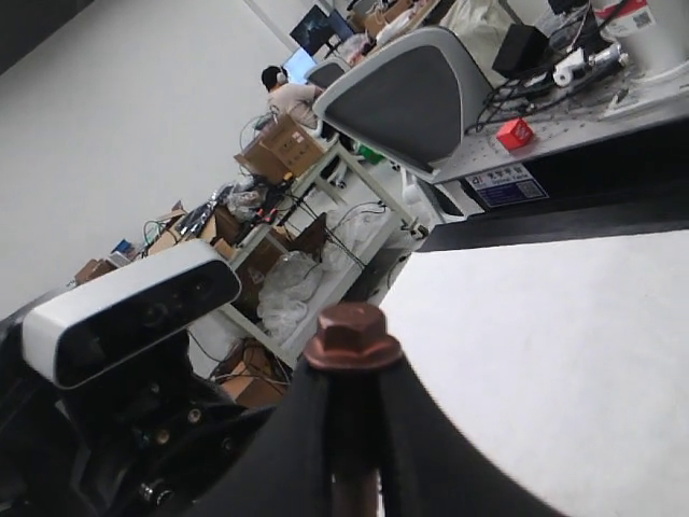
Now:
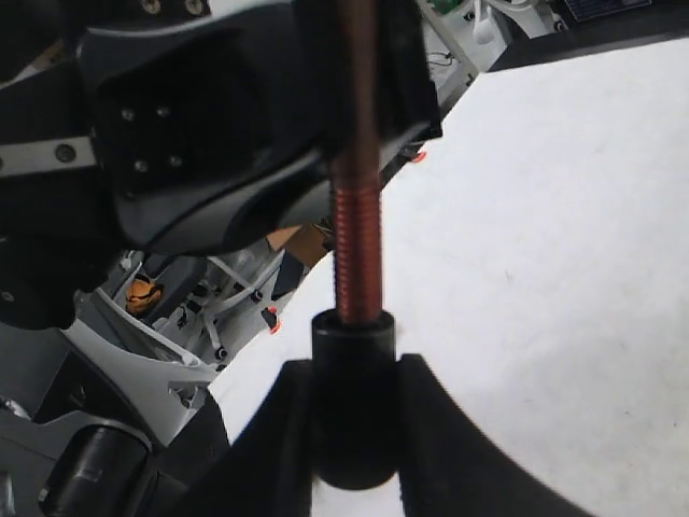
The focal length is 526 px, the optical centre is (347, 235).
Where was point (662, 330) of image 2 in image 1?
out of view
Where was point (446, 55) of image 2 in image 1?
[378, 203]
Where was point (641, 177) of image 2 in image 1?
[563, 373]
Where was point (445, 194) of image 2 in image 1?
hidden
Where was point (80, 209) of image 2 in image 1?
moved
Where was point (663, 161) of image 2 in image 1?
[579, 357]
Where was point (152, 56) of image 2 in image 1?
moved
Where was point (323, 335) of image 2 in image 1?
moved
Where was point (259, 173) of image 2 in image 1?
moved
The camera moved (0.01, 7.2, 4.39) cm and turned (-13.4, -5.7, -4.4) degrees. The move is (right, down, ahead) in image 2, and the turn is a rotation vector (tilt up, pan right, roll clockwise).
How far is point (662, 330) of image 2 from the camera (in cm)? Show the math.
In image 1: out of view, so can't triangulate
Depth ≈ 31.5 cm
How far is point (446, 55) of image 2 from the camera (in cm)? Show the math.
In image 1: (378, 203)
Lens distortion: small
With the camera's turn undone = (378, 203) rotated by (13.4, 5.7, 4.4) degrees = (441, 79)
Disparity in y = 79 - 55 = 24 px
Pixels from centre = 79 - 235 = -156 px
Depth = (focal length * move down - pixels from centre * move ahead) / disparity = (526 * 7.2 - (-156) * 4.39) / 24 = (3787.2 - (-684.84)) / 24 = 4472.04 / 24 = 186.3 cm
